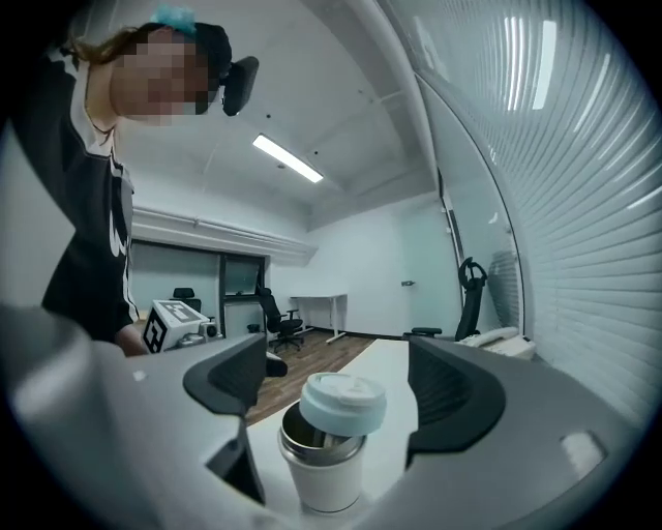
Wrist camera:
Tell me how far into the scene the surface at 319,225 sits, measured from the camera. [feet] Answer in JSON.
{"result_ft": 12}
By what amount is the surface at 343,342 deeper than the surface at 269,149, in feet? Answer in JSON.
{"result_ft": 3}
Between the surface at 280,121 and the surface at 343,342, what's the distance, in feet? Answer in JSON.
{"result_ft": 12}
